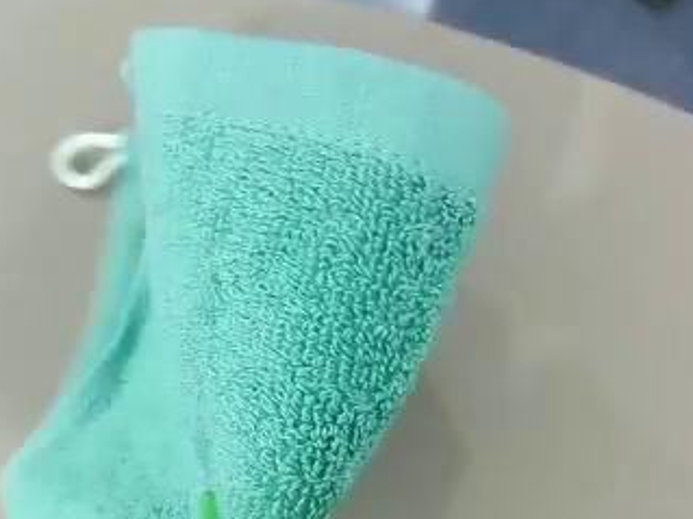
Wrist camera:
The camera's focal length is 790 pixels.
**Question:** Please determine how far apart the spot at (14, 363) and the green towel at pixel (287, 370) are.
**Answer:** about 0.188 metres

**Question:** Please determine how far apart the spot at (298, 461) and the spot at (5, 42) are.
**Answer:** about 0.233 metres

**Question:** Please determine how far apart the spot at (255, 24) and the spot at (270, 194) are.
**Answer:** about 0.157 metres

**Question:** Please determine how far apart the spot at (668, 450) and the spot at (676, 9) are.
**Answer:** about 1.069 metres

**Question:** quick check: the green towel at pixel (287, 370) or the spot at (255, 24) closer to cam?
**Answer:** the green towel at pixel (287, 370)

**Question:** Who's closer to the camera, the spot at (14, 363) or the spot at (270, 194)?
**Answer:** the spot at (270, 194)

